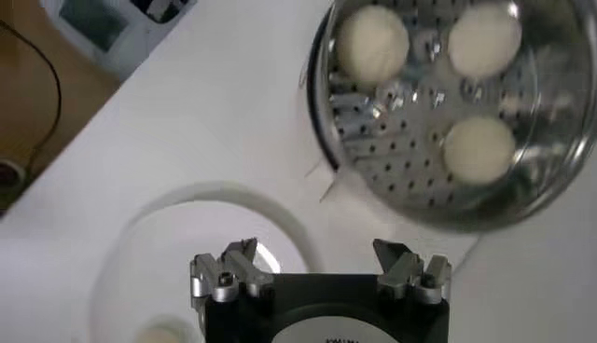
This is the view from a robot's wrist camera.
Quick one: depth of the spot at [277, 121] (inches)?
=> Somewhere near 18.8 in.
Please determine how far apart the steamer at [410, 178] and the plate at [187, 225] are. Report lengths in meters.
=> roughly 0.316 m
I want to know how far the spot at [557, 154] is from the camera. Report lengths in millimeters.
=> I'd say 306 mm.
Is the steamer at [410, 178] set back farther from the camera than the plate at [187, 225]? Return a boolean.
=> false
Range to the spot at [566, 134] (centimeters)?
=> Somewhere near 30.9 cm.
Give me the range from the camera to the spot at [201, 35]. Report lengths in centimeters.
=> I'd estimate 45.6 cm.
